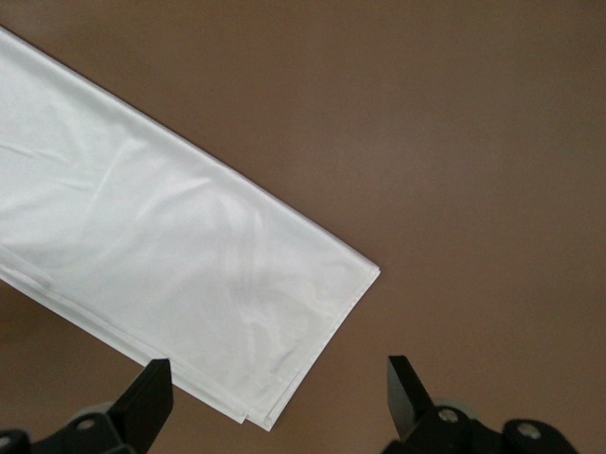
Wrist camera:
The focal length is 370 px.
Based on this photo, what's the distance between the spot at pixel [44, 143] and the spot at pixel [492, 194], in centimeters? Format: JSON -> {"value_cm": 72.1}
Measure the spot at pixel [371, 104] to the spot at pixel [120, 316], straight line. In centimeters, please. Format: JSON -> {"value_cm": 53.4}
Determine the distance from the spot at pixel [169, 191] to the spot at pixel [241, 400]. In centimeters, please. Format: JSON -> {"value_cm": 36.7}
